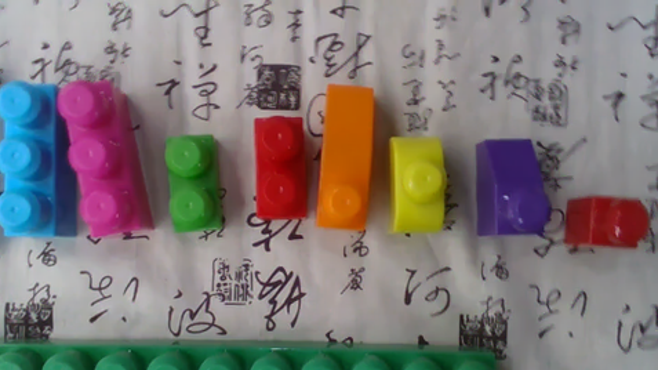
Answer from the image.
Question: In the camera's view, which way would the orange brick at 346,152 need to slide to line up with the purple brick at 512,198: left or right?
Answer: right

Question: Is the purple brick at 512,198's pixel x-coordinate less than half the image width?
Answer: no

